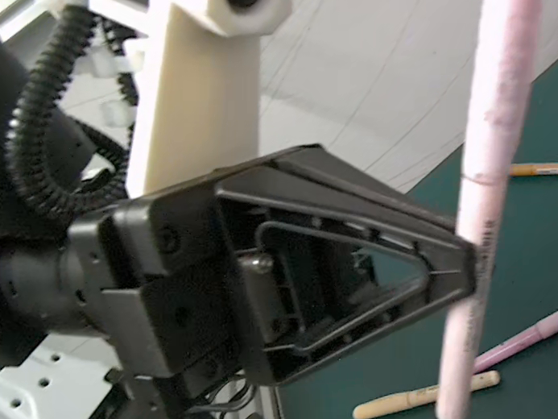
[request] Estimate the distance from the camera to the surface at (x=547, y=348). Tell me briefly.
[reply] 36.2 cm.
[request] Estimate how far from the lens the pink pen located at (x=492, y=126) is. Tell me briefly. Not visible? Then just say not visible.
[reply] That's 13.1 cm.
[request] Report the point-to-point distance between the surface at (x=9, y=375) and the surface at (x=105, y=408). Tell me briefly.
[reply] They're about 6.0 cm apart.
